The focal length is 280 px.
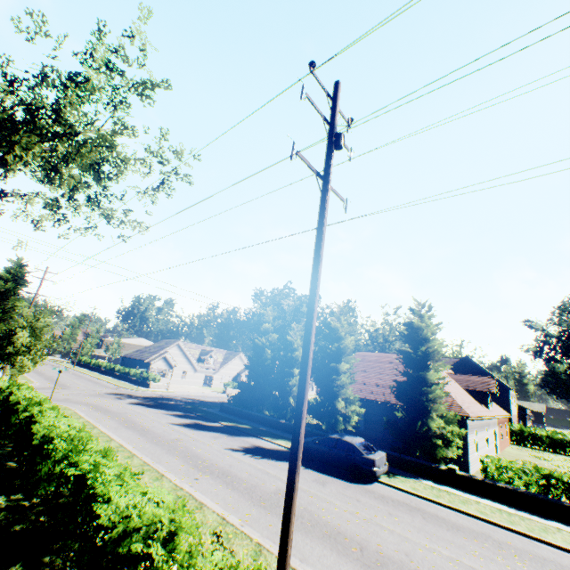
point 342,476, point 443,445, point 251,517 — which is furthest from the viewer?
point 443,445

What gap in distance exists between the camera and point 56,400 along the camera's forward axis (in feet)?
73.0

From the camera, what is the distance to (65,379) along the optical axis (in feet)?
116

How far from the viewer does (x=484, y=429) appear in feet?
76.2

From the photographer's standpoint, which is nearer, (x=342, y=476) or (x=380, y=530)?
(x=380, y=530)

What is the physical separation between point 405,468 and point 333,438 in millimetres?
5015

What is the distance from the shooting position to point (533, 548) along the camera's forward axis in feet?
31.6

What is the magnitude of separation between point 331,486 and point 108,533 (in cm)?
1006

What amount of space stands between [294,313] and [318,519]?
2237 centimetres

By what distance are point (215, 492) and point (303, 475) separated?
4878mm

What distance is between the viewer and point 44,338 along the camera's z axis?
2103 cm

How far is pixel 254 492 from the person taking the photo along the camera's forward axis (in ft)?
35.3

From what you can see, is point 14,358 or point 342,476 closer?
point 342,476

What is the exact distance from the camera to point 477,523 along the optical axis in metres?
11.0

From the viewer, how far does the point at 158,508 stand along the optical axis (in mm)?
5293

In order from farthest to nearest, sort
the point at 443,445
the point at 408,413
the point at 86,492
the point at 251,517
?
the point at 408,413, the point at 443,445, the point at 251,517, the point at 86,492

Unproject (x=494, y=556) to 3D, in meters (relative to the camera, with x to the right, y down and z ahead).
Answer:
(6.43, 8.32, 8.74)

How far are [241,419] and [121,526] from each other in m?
21.8

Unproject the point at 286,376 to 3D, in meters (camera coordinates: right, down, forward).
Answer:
(0.12, 8.14, 25.41)

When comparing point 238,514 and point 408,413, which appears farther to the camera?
point 408,413

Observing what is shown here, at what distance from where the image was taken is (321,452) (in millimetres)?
15367

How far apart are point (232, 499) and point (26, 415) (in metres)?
8.53

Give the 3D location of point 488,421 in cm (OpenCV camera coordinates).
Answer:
(1781, 1196, 2494)
